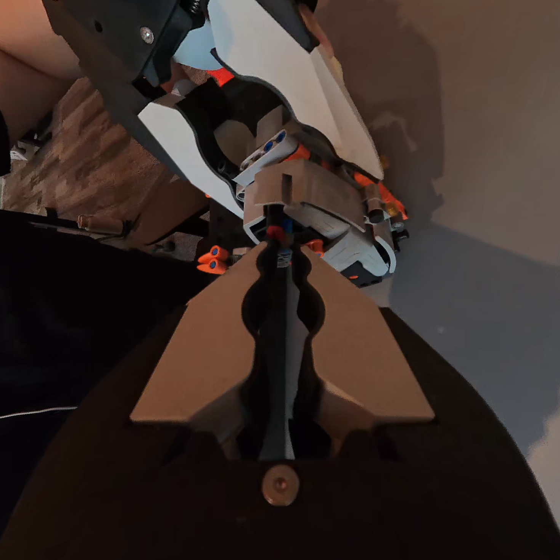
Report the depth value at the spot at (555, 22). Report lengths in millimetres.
about 170 mm

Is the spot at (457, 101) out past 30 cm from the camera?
no

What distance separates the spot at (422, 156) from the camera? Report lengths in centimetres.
about 21.5 cm

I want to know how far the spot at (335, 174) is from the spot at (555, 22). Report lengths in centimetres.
about 16.7 cm

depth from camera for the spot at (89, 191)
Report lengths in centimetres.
about 240.2 cm

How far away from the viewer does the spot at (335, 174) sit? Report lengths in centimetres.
about 14.6 cm

